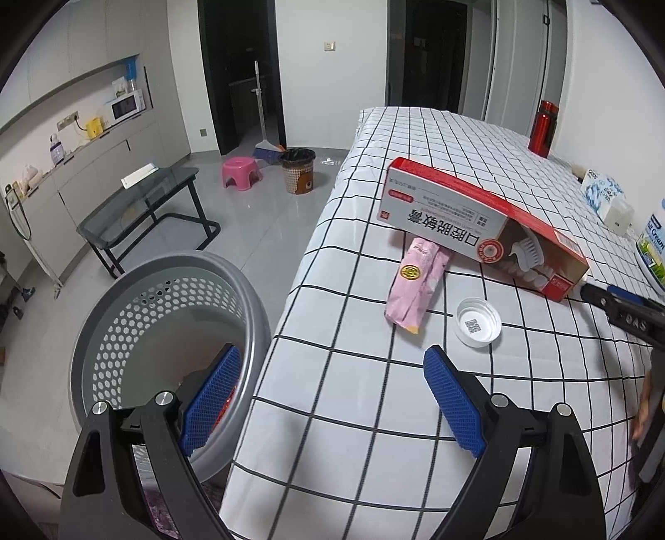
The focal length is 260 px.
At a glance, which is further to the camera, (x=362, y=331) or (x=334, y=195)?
(x=334, y=195)

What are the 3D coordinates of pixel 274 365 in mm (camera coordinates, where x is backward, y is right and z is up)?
(-158, -38, -58)

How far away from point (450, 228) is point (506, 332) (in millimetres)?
97

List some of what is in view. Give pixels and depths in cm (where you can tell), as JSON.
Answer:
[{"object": "white cap", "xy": [477, 322], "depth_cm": 17.3}, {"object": "grey perforated basket", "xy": [124, 307], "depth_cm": 25.6}, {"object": "pink wrapper", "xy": [415, 286], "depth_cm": 17.5}, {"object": "glass side table", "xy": [141, 207]}]

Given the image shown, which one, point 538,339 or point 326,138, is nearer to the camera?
point 538,339

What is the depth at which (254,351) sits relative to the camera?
0.18m

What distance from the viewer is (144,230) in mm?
1519

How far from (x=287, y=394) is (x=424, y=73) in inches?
146.82

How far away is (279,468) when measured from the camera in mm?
113

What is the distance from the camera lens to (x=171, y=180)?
3.607ft

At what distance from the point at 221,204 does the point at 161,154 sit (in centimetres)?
128.7

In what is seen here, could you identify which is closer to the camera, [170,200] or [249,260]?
[249,260]

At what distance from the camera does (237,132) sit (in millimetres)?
2470

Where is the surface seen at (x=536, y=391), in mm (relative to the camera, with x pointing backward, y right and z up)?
(-130, 151, -84)

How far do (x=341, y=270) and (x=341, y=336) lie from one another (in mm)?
61

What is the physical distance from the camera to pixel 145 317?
0.29m

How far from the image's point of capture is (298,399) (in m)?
0.14

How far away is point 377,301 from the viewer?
0.625ft
